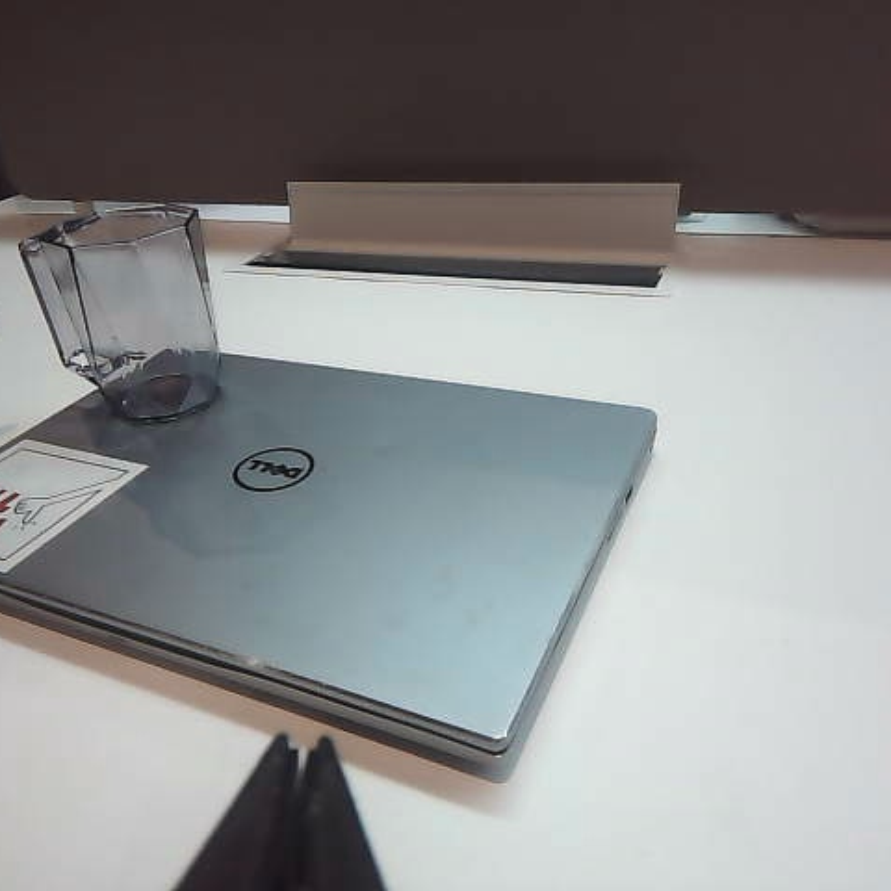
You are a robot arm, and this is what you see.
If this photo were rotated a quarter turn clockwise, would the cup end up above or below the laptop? above
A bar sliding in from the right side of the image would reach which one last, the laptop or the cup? the cup
